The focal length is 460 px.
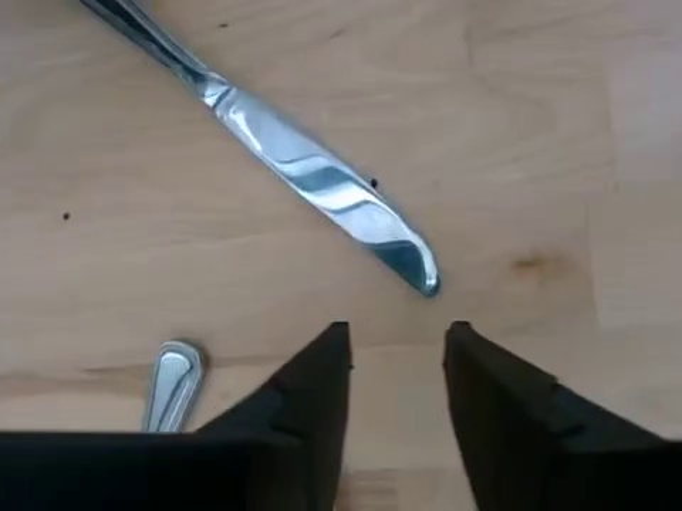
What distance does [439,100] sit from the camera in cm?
16.4

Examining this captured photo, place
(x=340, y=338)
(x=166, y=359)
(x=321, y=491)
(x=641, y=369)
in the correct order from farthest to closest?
(x=166, y=359) → (x=641, y=369) → (x=340, y=338) → (x=321, y=491)

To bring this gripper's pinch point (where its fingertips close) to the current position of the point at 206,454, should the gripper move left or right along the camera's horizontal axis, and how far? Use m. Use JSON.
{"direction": "left", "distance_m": 0.024}

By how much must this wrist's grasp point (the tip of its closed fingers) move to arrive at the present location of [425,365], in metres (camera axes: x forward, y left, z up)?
(0.060, -0.017, -0.022)

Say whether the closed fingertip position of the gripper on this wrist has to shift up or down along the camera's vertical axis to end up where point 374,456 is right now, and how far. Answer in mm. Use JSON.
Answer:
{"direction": "down", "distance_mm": 57}

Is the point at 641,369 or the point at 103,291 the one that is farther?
the point at 103,291

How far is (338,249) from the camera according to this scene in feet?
0.56

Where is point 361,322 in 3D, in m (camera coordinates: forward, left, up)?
(0.172, -0.008, -0.025)

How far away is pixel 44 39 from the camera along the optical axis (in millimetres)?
189

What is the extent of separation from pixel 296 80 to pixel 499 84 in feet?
0.24

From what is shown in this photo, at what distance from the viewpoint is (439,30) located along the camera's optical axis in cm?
16.3

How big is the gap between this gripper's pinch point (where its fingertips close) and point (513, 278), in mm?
72

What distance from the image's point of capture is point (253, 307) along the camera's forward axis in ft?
0.59

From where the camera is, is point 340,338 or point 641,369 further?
point 641,369

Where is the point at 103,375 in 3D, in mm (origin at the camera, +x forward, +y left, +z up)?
(191, 98, -50)

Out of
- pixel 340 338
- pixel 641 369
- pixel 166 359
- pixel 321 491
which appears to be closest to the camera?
pixel 321 491

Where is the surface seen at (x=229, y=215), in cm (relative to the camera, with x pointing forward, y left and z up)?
(17.9, 4.3, 1.6)

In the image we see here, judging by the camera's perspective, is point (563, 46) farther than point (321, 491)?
Yes

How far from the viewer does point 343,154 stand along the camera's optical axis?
0.17 meters

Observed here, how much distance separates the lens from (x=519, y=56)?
0.520 ft

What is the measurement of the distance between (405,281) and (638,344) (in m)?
0.08

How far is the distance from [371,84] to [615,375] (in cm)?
13.5

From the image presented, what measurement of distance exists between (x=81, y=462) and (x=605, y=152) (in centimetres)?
17.1

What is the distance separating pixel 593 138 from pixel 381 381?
0.11 m

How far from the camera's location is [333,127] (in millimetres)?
171

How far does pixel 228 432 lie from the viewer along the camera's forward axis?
5.7 centimetres

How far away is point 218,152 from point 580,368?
155 millimetres
